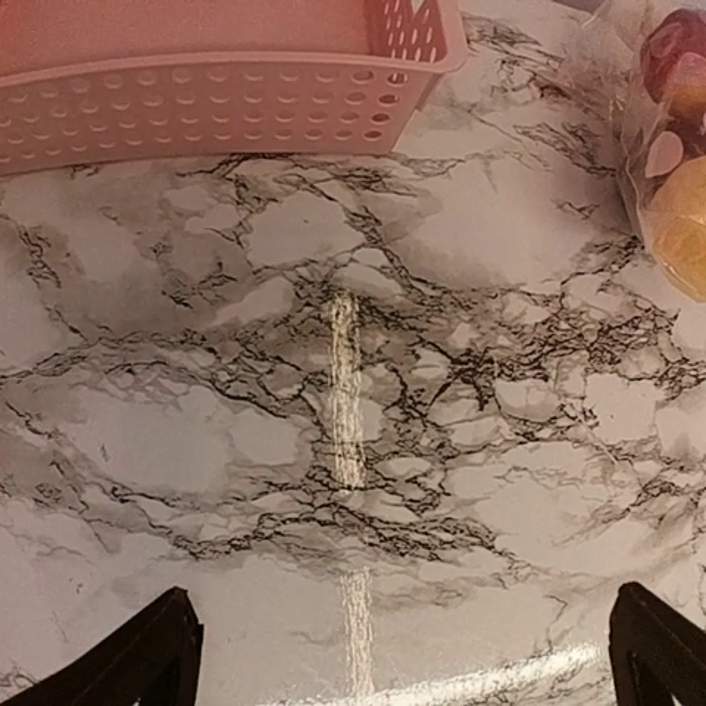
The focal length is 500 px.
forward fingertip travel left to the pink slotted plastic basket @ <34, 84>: 10.9 cm
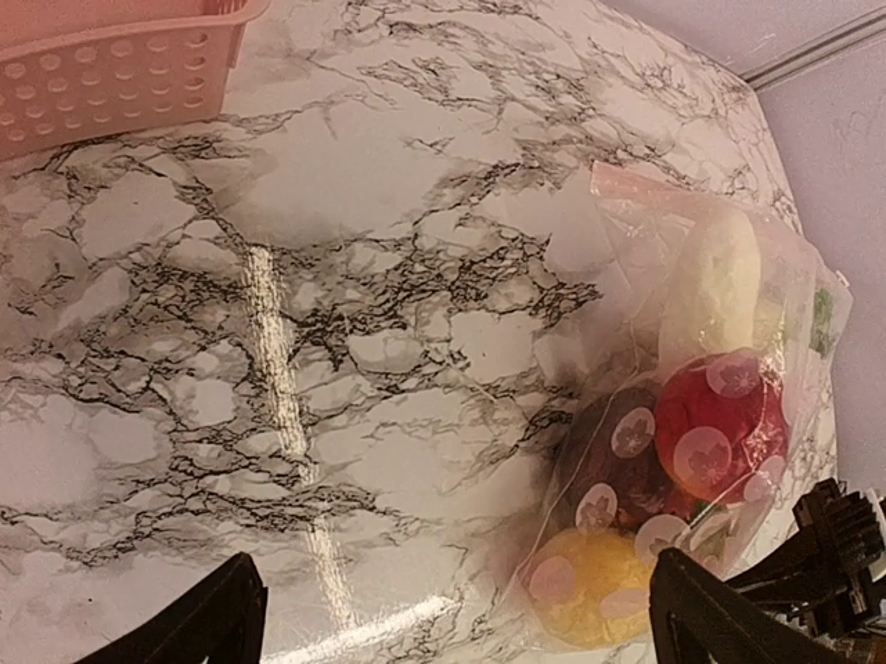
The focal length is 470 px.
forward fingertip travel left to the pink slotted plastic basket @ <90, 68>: 9.1 cm
